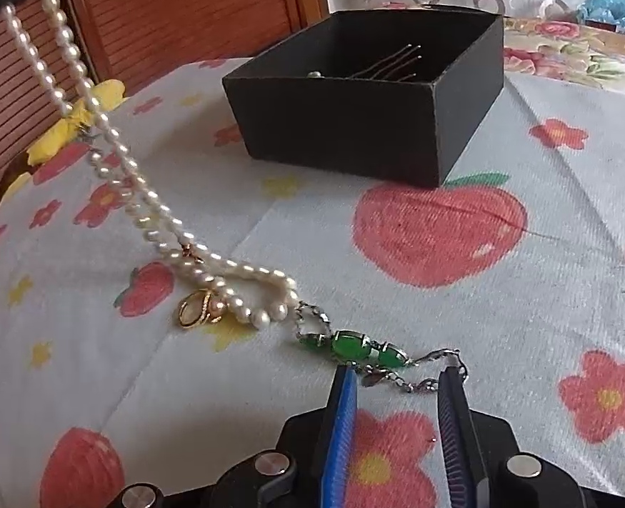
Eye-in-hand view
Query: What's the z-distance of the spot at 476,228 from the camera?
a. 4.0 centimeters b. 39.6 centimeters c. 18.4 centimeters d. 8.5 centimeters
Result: c.
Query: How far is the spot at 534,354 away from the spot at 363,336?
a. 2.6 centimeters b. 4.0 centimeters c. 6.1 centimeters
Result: c.
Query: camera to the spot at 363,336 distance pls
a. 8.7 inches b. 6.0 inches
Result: b.
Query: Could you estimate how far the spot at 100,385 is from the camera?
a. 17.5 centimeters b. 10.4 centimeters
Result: a.
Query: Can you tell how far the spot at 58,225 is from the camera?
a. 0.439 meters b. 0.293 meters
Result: b.
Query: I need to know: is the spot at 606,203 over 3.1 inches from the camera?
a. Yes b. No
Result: a.
